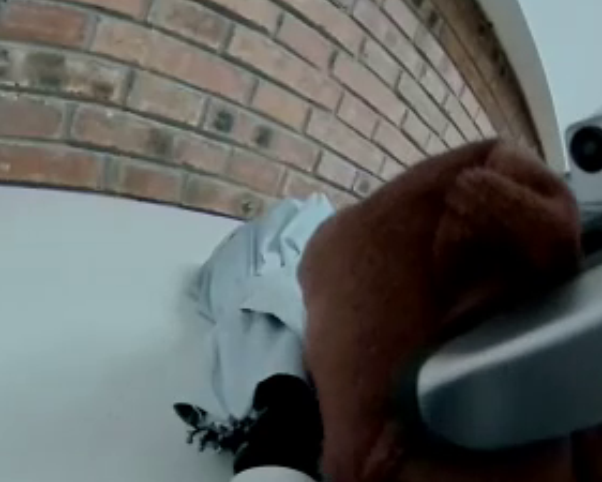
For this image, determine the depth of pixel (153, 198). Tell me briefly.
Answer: The camera is separated from pixel (153, 198) by 49.6 cm.
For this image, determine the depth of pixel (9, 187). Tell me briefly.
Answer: The camera is separated from pixel (9, 187) by 35.1 cm.
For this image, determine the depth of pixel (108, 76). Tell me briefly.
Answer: The camera is separated from pixel (108, 76) by 39.8 cm.
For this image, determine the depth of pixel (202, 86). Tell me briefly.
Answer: The camera is separated from pixel (202, 86) by 48.6 cm.
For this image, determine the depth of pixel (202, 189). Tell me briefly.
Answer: The camera is separated from pixel (202, 189) by 54.6 cm.
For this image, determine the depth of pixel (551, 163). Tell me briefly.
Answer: The camera is separated from pixel (551, 163) by 131.9 cm.
